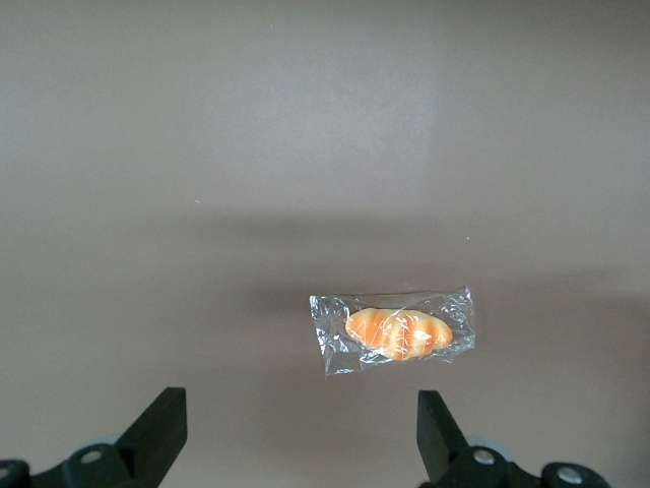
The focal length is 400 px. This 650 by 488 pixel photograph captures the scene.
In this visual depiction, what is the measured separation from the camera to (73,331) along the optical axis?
1.687ft

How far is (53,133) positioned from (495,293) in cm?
57.3

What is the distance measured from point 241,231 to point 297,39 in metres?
0.230

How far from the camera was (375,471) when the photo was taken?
0.560 metres

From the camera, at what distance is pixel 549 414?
1.779ft

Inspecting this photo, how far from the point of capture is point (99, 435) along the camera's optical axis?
54.7 cm

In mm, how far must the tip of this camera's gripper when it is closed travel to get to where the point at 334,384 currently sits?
389

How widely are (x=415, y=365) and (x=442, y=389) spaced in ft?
0.174

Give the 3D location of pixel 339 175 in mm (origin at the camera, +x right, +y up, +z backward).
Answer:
(14, 89, -473)

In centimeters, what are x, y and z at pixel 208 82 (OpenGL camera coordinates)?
(-13.7, 19.1, -44.9)

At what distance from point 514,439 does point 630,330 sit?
21.3 centimetres

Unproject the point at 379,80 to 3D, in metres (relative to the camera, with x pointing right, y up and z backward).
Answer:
(0.059, 0.193, -0.450)

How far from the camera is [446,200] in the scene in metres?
0.479

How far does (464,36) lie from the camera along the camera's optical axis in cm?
44.0

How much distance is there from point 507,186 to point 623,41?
0.647 feet

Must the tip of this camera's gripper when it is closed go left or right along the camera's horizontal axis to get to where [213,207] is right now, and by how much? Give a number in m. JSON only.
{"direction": "left", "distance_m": 0.127}

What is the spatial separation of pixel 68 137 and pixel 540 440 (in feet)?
2.401

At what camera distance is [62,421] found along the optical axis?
0.543 metres

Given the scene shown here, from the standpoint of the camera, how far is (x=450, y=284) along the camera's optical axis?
50.1 cm

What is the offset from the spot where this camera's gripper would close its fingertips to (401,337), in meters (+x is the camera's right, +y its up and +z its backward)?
(0.101, -0.053, -0.312)

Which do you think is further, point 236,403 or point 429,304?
point 236,403

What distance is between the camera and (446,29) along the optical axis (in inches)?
17.26

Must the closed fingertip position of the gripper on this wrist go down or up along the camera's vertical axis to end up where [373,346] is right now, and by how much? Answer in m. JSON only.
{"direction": "down", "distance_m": 0.066}

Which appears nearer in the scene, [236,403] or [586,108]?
[586,108]
